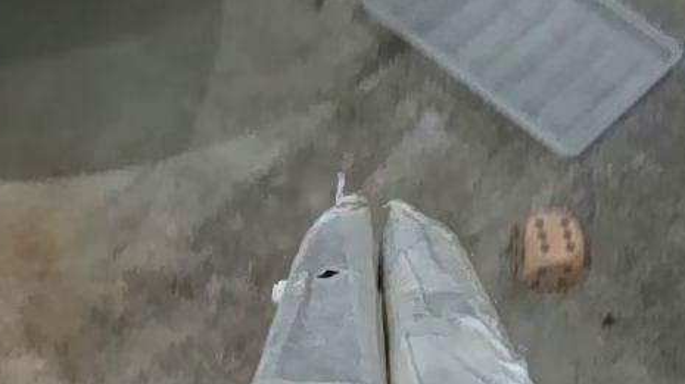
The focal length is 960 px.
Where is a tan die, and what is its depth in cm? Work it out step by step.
Position in the image: (551, 250)
Opposite edges: (550, 208), (550, 292)
Apparent size = 292 - 208 = 84 px
Actual size ≈ 7.0 cm
Distance from the camera = focal length * actual size / apparent size = 960 * 7.0 / 84 = 80.0 cm
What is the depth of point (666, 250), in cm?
83.5
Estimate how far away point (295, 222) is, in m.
0.83
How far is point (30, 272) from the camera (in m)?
0.81
